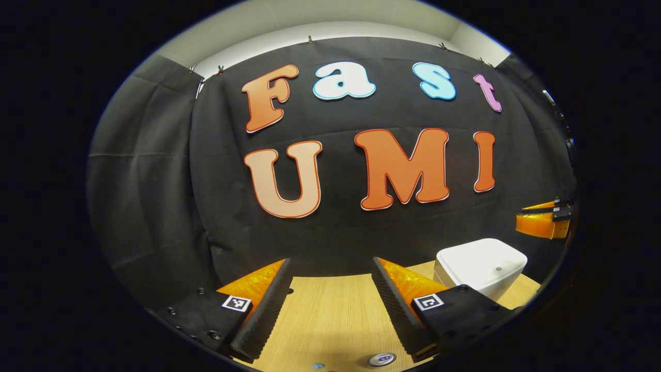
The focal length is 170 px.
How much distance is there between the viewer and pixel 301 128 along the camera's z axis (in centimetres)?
52.1

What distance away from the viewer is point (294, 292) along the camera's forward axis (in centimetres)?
48.4

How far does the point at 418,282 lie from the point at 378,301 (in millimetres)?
458

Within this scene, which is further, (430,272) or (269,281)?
(430,272)

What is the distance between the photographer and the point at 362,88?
1.573 feet

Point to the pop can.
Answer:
(381,359)

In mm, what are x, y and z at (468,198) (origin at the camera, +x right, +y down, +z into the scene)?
(526, 45, 460)

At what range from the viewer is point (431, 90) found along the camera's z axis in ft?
1.40

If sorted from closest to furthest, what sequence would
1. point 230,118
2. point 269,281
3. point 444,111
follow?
point 269,281 < point 444,111 < point 230,118

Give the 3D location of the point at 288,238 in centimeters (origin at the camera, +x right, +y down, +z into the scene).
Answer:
(-15.3, 21.3, 56.6)

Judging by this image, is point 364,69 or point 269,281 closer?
point 269,281

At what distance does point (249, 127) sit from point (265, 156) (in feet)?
0.58

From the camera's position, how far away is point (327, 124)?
50.5cm

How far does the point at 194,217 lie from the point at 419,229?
0.88m

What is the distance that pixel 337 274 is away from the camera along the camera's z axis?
57.2 cm

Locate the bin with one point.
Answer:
[480,266]

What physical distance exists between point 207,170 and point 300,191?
42.5 centimetres

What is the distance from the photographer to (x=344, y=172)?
509 millimetres

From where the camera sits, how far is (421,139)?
458 mm
